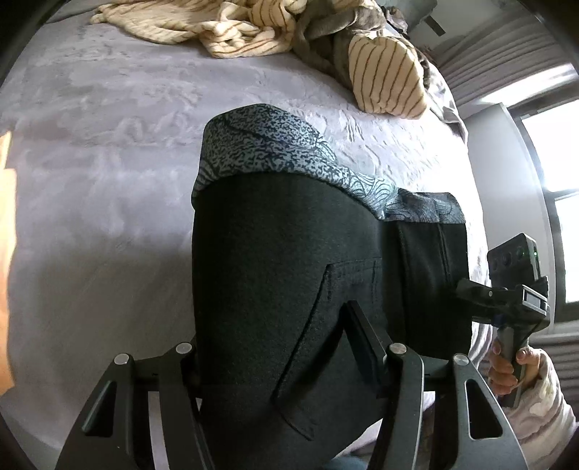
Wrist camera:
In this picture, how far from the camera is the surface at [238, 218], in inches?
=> about 3.4 inches
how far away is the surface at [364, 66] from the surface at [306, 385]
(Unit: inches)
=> about 16.7 inches
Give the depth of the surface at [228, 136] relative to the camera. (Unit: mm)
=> about 91 millimetres
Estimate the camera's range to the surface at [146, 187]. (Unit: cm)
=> about 17.8 centimetres
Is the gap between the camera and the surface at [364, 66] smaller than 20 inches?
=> yes
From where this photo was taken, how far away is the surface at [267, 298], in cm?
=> about 8.3 centimetres
